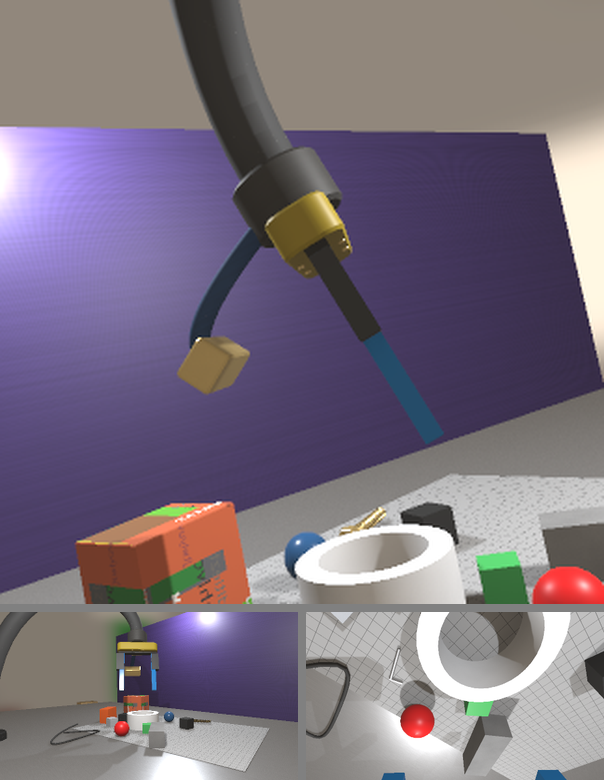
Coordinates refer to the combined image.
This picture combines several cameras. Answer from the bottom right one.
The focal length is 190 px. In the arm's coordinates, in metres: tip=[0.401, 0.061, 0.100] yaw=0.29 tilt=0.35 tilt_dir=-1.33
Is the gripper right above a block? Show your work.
Block: at (486, 744)
Going straight down, the gripper lands at: (458, 673)
Offset right in the picture ~ 0.038 m
Offset up in the picture ~ -0.082 m
Picture right, in the arm's axes = (cos(yaw), sin(yaw)) = (cos(0.29), sin(0.29)) = (0.958, 0.286)
Picture up, in the arm's axes = (-sin(yaw), cos(yaw)) = (-0.286, 0.958)
Move = offset right * picture right + offset up * picture up = 0.038 * (0.958, 0.286) + (-0.082) * (-0.286, 0.958) = (0.060, -0.068) m
New position = tip + move = (0.401, 0.061) + (0.060, -0.068) = (0.461, -0.007) m
Distance to move = sqrt(0.060**2 + (-0.068)**2) = 0.091 m
Lined up (within 0.02 m)? 0.091 >= 0.02, so no
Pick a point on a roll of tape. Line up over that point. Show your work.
Roll of tape: at (502, 667)
Going straight down, the gripper lands at: (458, 673)
Offset right in the picture ~ 0.039 m
Offset up in the picture ~ 0.022 m
Picture right, in the arm's axes = (cos(yaw), sin(yaw)) = (cos(0.29), sin(0.29)) = (0.958, 0.286)
Picture up, in the arm's axes = (-sin(yaw), cos(yaw)) = (-0.286, 0.958)
Move = offset right * picture right + offset up * picture up = 0.039 * (0.958, 0.286) + 0.022 * (-0.286, 0.958) = (0.031, 0.032) m
New position = tip + move = (0.401, 0.061) + (0.031, 0.032) = (0.432, 0.093) m
Distance to move = sqrt(0.031**2 + 0.032**2) = 0.045 m
Lined up before moving (within 0.02 m)? 0.045 >= 0.02, so no
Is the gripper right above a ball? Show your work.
Ball: at (417, 721)
Going straight down, the gripper lands at: (458, 673)
Offset right in the picture ~ -0.047 m
Offset up in the picture ~ -0.039 m
Picture right, in the arm's axes = (cos(yaw), sin(yaw)) = (cos(0.29), sin(0.29)) = (0.958, 0.286)
Picture up, in the arm's axes = (-sin(yaw), cos(yaw)) = (-0.286, 0.958)
Move = offset right * picture right + offset up * picture up = -0.047 * (0.958, 0.286) + (-0.039) * (-0.286, 0.958) = (-0.034, -0.051) m
New position = tip + move = (0.401, 0.061) + (-0.034, -0.051) = (0.367, 0.010) m
Distance to move = sqrt((-0.034)**2 + (-0.051)**2) = 0.061 m
Lined up (within 0.02 m)? 0.061 >= 0.02, so no
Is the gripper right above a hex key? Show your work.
Hex key: at (394, 666)
Going straight down, the gripper lands at: (458, 673)
Offset right in the picture ~ -0.070 m
Offset up in the picture ~ 0.011 m
Picture right, in the arm's axes = (cos(yaw), sin(yaw)) = (cos(0.29), sin(0.29)) = (0.958, 0.286)
Picture up, in the arm's axes = (-sin(yaw), cos(yaw)) = (-0.286, 0.958)
Move = offset right * picture right + offset up * picture up = -0.070 * (0.958, 0.286) + 0.011 * (-0.286, 0.958) = (-0.070, -0.009) m
New position = tip + move = (0.401, 0.061) + (-0.070, -0.009) = (0.331, 0.052) m
Distance to move = sqrt((-0.070)**2 + (-0.009)**2) = 0.071 m
Lined up (within 0.02 m)? 0.071 >= 0.02, so no
